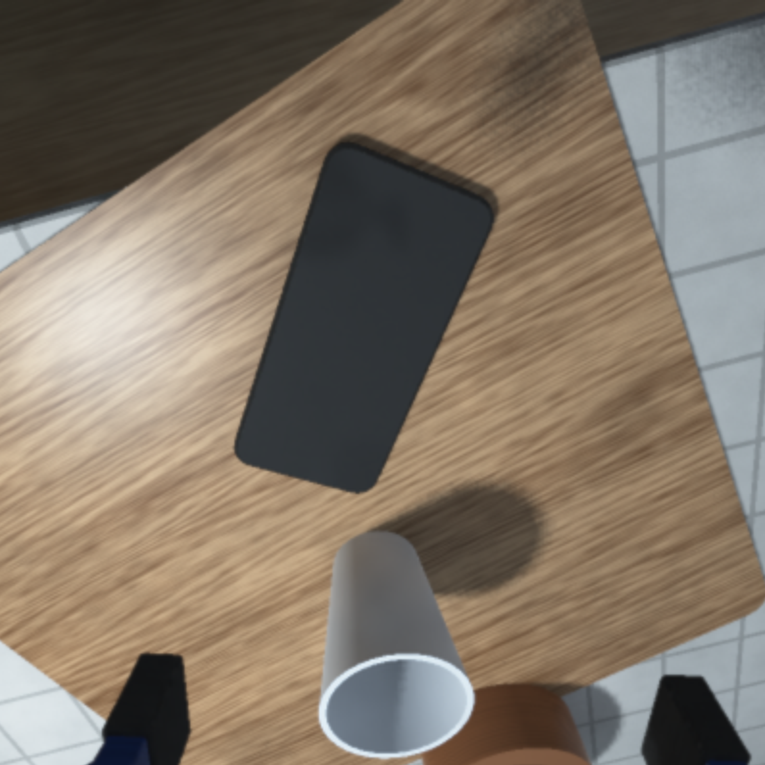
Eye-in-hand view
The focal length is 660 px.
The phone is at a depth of 28.7 centimeters.
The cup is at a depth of 28.6 centimeters.
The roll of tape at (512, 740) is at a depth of 39.8 centimeters.
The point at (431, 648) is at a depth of 27.9 centimeters.
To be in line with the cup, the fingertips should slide 1.0 centimeters left.
